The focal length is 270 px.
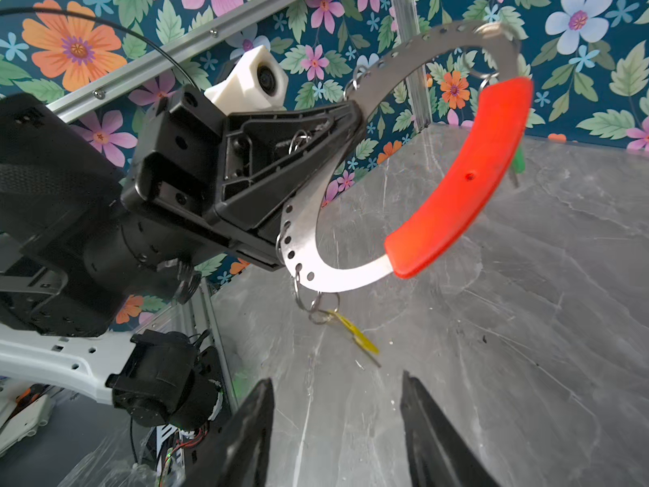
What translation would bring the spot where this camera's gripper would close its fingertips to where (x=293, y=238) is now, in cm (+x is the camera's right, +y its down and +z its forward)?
(-1.7, -5.0, 3.3)

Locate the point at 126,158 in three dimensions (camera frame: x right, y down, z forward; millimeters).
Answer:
(-370, -151, 525)

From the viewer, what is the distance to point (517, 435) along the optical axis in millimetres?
262

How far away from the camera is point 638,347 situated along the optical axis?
264 mm

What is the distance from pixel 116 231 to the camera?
168mm

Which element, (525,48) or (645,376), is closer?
(645,376)

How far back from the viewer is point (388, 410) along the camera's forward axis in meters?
0.324

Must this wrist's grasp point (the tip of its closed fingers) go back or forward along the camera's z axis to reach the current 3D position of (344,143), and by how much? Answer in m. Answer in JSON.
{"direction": "forward", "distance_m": 0.035}

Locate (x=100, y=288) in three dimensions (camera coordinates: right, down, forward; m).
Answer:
(-0.147, 0.028, 0.189)

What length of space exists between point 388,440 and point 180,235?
29.7 cm

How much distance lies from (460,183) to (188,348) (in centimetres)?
39.0

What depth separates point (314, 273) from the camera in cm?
11.6

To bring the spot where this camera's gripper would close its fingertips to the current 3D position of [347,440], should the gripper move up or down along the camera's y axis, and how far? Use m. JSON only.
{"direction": "down", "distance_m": 0.165}

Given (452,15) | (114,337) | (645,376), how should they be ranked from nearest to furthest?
(645,376) → (114,337) → (452,15)

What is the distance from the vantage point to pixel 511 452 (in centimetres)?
25.6

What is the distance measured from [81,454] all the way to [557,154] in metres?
0.932

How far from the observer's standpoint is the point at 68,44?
434 mm

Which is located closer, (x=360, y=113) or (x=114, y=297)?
(x=360, y=113)

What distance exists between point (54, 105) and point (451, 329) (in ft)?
2.146

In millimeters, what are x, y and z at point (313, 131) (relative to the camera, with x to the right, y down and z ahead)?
(-5, -56, 145)

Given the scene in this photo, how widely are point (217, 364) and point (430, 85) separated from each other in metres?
0.788

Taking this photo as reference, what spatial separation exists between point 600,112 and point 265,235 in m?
0.626

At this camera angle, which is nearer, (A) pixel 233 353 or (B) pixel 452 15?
(A) pixel 233 353

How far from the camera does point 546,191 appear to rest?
43.3 cm

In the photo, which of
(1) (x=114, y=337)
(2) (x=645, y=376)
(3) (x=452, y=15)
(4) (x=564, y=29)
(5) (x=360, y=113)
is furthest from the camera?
(3) (x=452, y=15)

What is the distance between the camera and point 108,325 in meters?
0.201

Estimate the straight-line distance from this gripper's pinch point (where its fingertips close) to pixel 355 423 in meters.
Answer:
0.281
